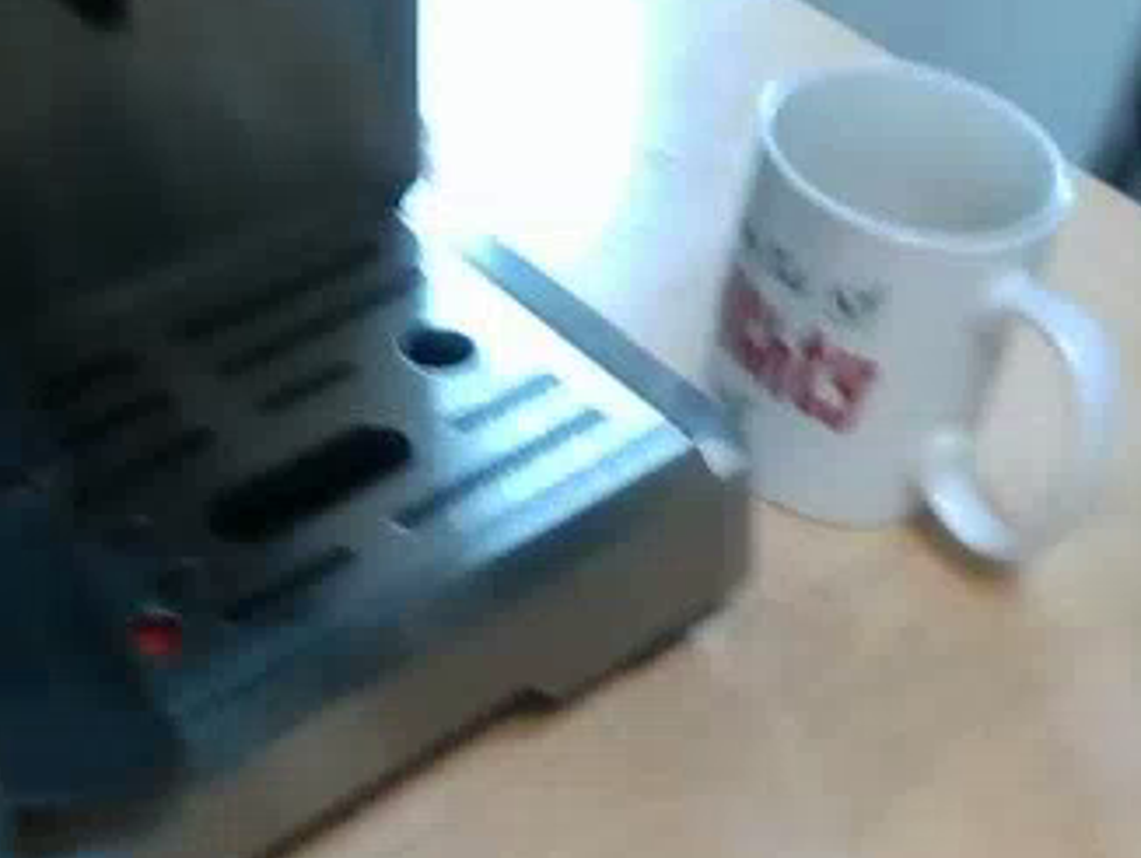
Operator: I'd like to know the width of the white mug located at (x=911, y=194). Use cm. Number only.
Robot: 9.6
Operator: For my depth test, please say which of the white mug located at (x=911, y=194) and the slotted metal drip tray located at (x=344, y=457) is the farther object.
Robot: white mug
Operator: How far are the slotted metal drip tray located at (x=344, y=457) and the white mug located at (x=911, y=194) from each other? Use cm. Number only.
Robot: 19.8
